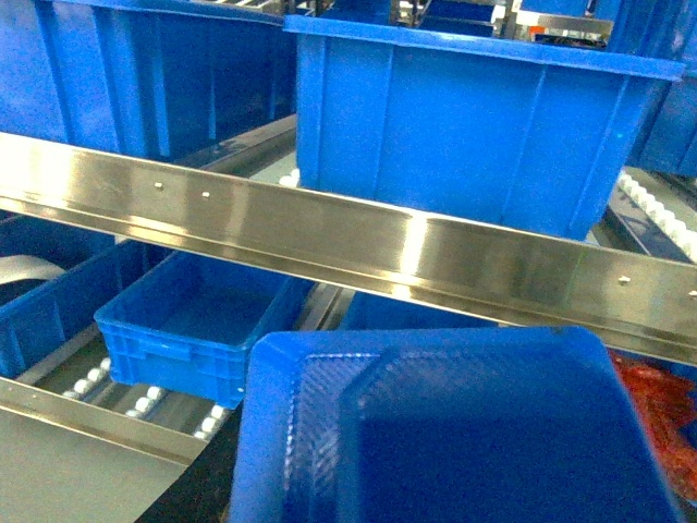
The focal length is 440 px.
Question: Between the bottom shelf at (98, 420) and the point at (219, 366), how far is it?
Answer: 26.1 centimeters

Question: Report the point-to-point distance between the point at (248, 175) and the point at (309, 319).
Answer: 67.1 centimeters

Question: What depth would a depth sensor at the camera report for the point at (141, 432)?
Answer: 82.4 centimeters

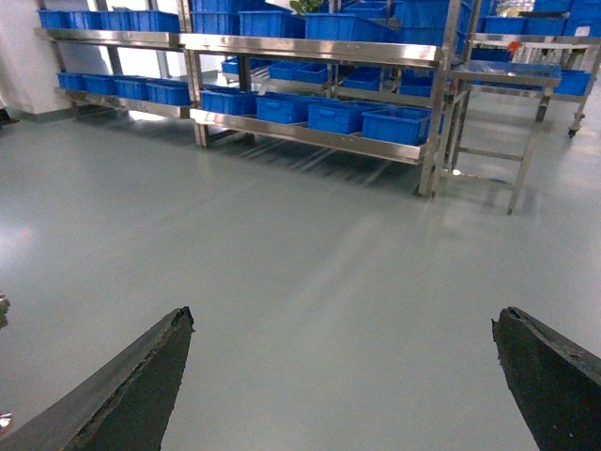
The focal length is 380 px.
Question: Between the point at (545, 370) and the point at (295, 44), how far is it?
Answer: 248.4 centimeters

Question: Report the point-to-point distance between the point at (381, 151) and the point at (206, 22).
Answer: 155.6 centimeters

Question: What depth would a depth sensor at the camera report for the point at (545, 370)?
Answer: 7.9 centimeters

